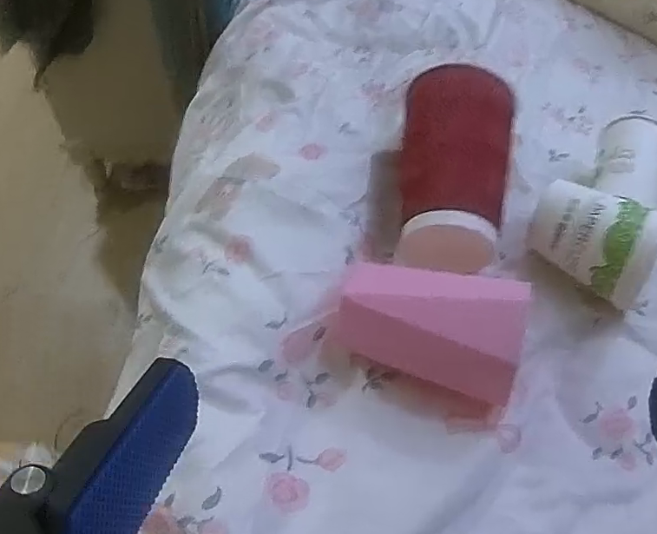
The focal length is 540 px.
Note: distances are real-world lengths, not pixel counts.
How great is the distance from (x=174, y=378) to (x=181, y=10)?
49.2 cm

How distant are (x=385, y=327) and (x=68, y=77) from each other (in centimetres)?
80.5

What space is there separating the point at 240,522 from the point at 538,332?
0.676 ft

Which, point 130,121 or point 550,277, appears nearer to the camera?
point 550,277

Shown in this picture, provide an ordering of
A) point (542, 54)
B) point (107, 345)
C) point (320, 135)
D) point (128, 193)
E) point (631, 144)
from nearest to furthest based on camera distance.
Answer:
1. point (631, 144)
2. point (320, 135)
3. point (542, 54)
4. point (107, 345)
5. point (128, 193)

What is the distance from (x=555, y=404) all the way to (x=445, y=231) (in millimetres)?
121

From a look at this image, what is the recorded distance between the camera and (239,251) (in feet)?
1.055

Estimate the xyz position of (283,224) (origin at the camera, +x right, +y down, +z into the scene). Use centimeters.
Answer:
(-2.8, -2.6, 33.1)

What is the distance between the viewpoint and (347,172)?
0.364 meters

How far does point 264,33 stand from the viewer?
0.493 meters

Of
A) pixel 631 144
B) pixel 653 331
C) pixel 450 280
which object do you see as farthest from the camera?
pixel 631 144

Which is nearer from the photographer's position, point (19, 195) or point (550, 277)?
point (550, 277)

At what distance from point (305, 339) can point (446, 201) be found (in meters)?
0.116

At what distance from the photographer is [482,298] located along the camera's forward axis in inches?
10.05

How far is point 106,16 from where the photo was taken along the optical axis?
2.321 feet

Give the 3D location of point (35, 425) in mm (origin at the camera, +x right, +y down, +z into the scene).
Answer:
(-512, 277, 794)

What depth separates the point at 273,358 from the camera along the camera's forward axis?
0.285 metres

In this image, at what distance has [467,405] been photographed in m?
0.278

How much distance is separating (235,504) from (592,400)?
0.207 meters

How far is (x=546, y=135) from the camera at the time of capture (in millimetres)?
421

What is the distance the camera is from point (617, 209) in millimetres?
288

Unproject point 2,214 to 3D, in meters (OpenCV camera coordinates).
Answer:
(-0.770, -0.099, 1.077)

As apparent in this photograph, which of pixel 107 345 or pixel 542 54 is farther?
pixel 107 345
